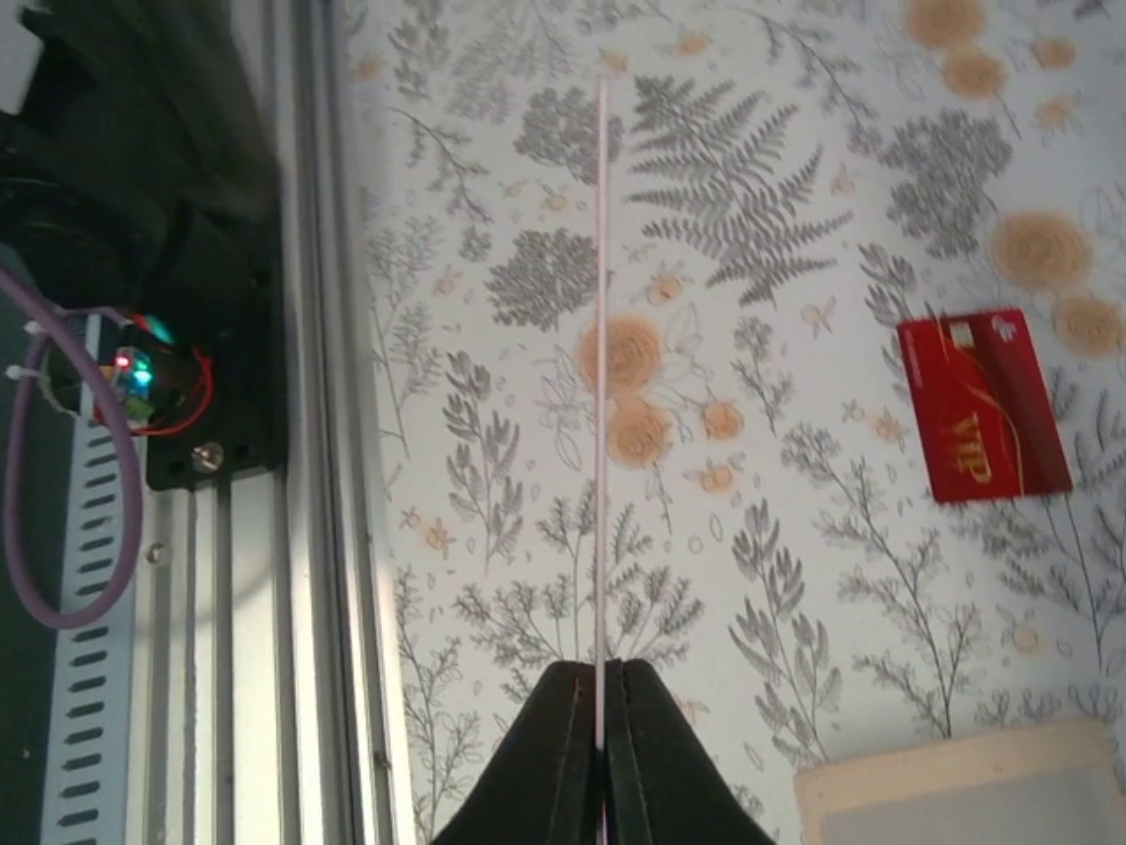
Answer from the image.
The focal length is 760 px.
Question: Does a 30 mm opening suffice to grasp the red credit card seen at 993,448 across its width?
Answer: No.

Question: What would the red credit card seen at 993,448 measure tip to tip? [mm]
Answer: 83

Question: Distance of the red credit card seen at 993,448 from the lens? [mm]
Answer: 311

